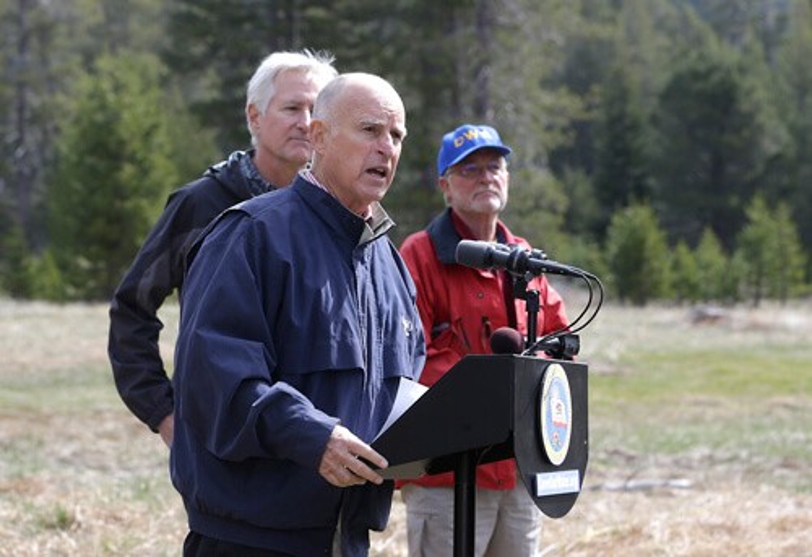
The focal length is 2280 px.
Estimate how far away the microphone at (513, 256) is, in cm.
623.2
